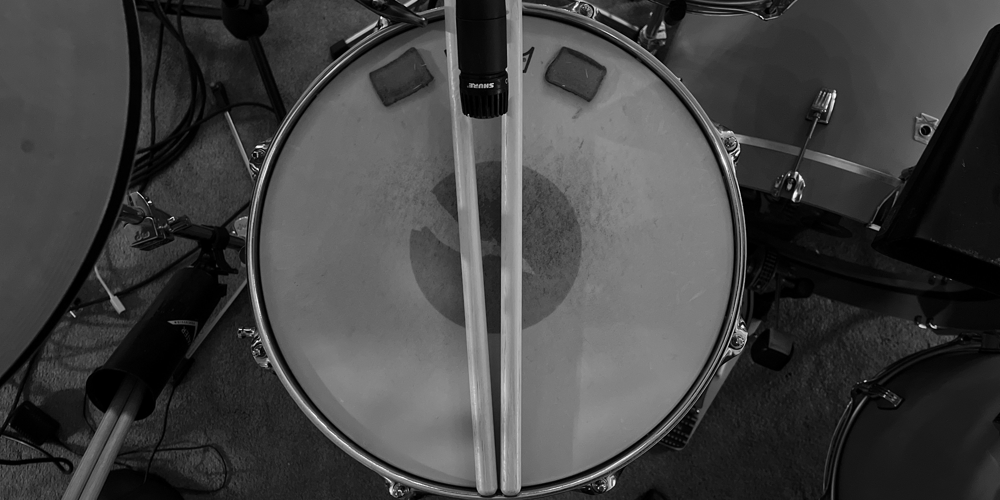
The white drumhead located at (576,252) is roughly 355 millimeters across.
The distance from the camera to the metal rod located at (267,77) comes out to 760 millimeters.
Looking at the black cylindrical tube located at (159,339) and the white drumhead located at (576,252), the camera sits closer to the white drumhead.
